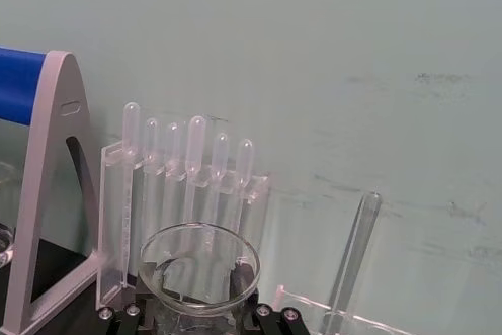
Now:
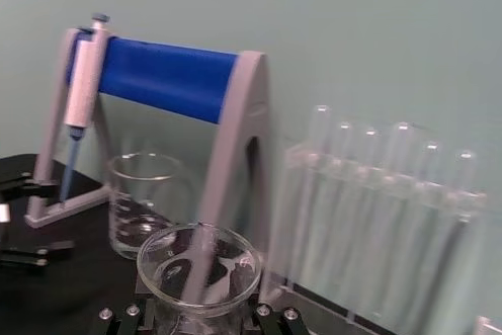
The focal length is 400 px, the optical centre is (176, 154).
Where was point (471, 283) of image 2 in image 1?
[272, 256]
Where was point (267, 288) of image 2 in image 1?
[104, 286]
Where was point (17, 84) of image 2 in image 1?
out of view
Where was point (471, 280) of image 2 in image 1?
[272, 254]
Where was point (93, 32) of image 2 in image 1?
out of view
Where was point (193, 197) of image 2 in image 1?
hidden
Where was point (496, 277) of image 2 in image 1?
[289, 248]
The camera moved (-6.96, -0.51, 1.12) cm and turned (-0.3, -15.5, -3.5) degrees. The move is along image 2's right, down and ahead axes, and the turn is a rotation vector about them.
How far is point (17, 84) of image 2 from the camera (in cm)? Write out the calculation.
Same point in image 1: out of view, so can't triangulate
Depth: about 85.8 cm
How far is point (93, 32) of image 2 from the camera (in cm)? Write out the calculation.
Same point in image 1: out of view, so can't triangulate
Depth: about 46.7 cm
